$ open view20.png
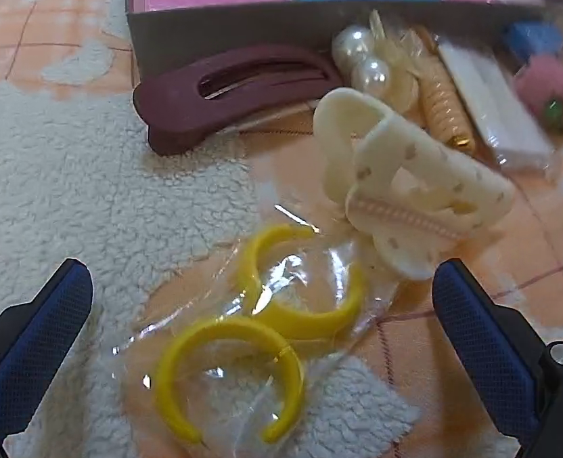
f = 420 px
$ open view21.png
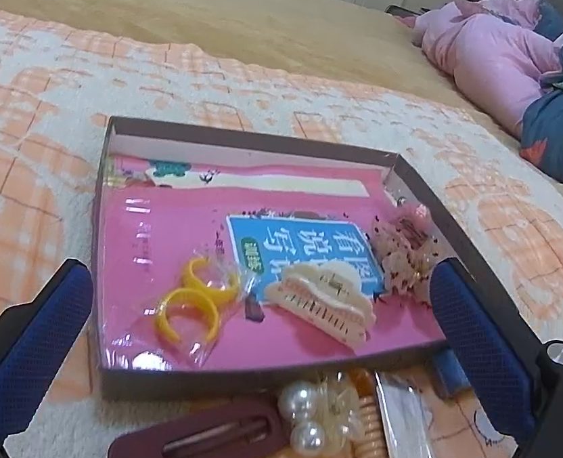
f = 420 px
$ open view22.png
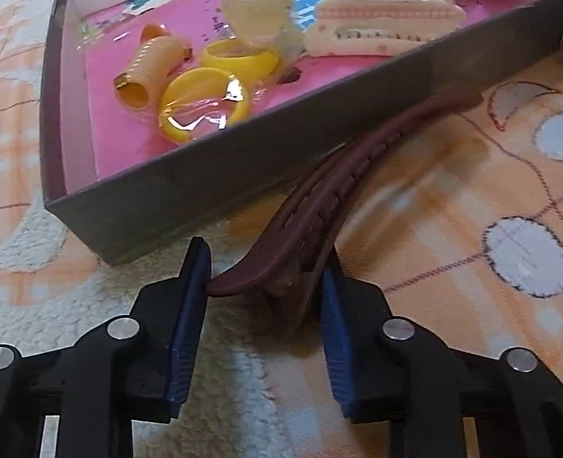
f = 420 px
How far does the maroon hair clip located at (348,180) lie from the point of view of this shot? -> About 126 mm.
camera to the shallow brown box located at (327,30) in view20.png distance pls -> About 179 mm.
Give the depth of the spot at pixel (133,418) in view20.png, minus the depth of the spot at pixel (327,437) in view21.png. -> -90 mm.
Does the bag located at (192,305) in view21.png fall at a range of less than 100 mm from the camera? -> No.
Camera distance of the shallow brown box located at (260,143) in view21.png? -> About 380 mm.
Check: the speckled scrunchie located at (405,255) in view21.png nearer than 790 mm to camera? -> Yes.
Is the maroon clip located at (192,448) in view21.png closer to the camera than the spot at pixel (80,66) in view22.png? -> Yes.
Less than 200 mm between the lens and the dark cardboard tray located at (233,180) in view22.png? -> Yes.
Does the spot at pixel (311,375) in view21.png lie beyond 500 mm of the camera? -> No.
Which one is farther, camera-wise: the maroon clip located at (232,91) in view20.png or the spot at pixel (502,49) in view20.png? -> The spot at pixel (502,49) in view20.png.
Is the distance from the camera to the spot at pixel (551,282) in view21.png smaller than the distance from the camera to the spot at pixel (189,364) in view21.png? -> No.
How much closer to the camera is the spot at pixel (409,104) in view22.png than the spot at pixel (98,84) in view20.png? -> 42 mm.
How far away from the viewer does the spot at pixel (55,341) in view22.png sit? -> About 125 mm.
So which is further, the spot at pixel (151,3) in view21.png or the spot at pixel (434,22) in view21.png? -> The spot at pixel (434,22) in view21.png.
